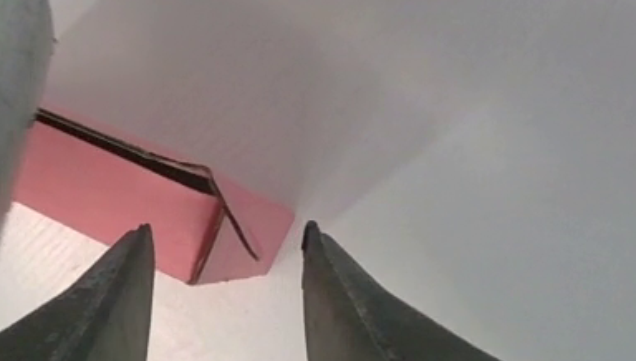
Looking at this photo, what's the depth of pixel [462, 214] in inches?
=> 9.7 inches
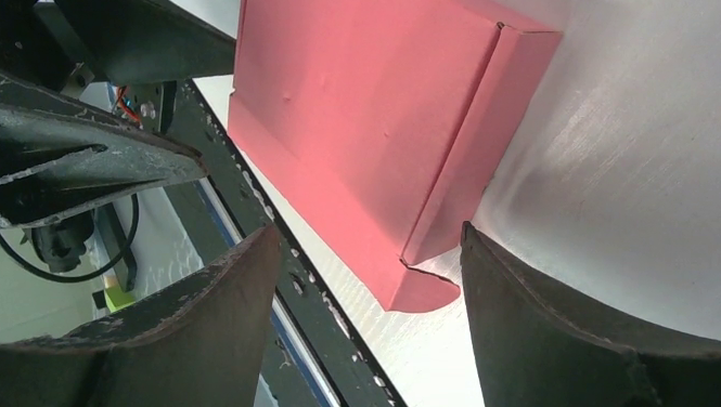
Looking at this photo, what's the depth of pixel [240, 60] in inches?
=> 8.1 inches
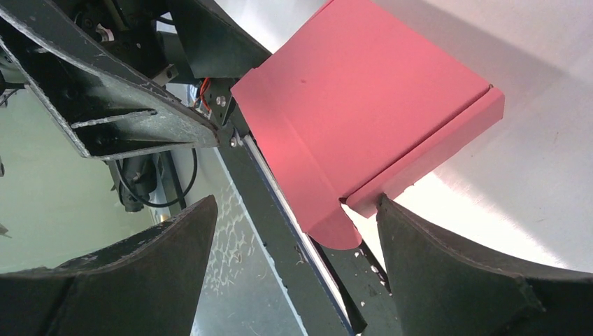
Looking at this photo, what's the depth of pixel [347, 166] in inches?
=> 5.6 inches
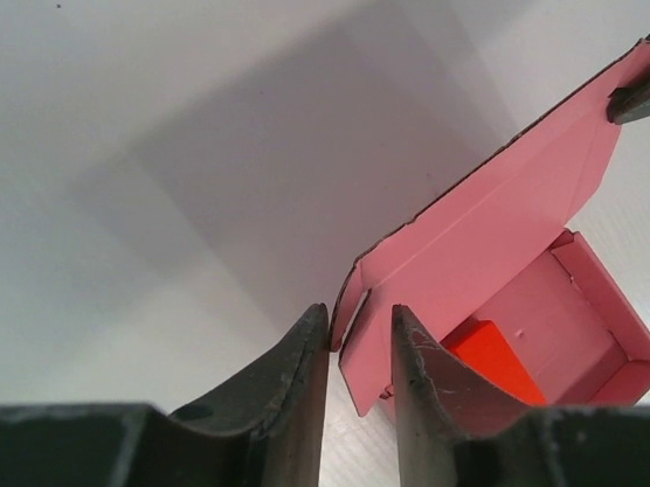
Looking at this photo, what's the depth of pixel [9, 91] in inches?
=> 7.4 inches
